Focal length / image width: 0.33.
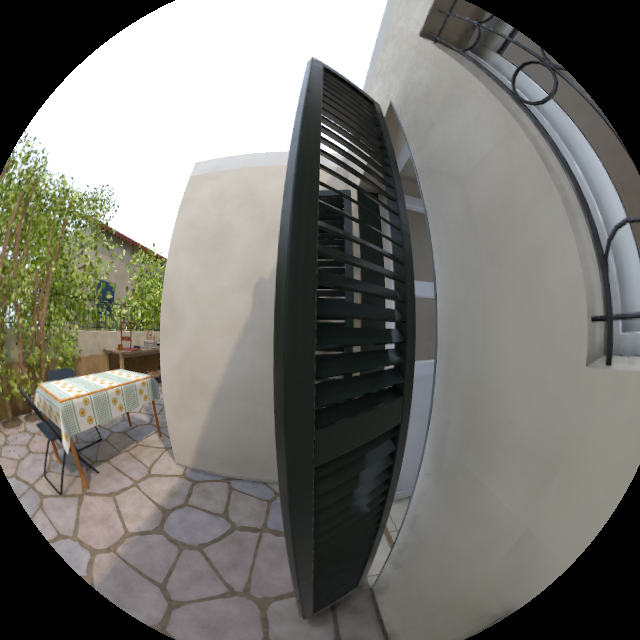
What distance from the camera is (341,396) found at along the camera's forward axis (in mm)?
324

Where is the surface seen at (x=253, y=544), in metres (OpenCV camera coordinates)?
(-0.385, 1.300, 0.679)

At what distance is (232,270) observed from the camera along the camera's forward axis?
142.1cm

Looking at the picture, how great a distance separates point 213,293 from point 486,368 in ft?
5.157

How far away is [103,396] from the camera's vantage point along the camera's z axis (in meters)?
0.958

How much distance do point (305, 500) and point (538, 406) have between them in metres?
0.382

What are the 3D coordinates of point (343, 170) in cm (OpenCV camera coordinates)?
(20.6, -130.7, 152.4)

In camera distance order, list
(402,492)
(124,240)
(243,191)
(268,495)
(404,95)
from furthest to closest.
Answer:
(124,240)
(243,191)
(268,495)
(402,492)
(404,95)

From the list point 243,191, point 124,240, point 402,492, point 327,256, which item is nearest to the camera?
point 327,256

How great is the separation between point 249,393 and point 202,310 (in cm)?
69.4

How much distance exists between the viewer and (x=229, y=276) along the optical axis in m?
1.417

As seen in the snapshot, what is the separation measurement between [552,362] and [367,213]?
1314 millimetres

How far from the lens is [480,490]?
0.691ft

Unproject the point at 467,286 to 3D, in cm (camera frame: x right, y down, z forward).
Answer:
(28.8, -6.5, 34.1)

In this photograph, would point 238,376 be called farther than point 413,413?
Yes

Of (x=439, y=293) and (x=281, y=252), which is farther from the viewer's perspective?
(x=439, y=293)

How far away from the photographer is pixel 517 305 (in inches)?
8.58

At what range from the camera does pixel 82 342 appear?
1.859 meters

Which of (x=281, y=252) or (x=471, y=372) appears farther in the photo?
(x=471, y=372)

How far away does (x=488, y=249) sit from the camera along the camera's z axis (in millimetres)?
272

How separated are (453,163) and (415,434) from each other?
1.401 m

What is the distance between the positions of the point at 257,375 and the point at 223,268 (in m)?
0.814

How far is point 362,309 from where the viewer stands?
0.376 metres
